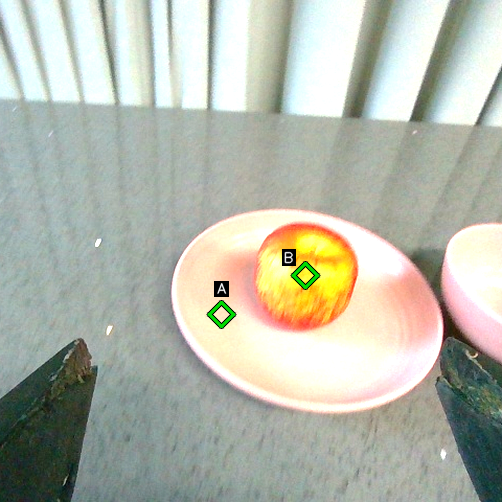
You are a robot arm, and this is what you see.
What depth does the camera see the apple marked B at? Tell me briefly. 263 mm or so.
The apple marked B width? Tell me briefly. Roughly 64 mm.
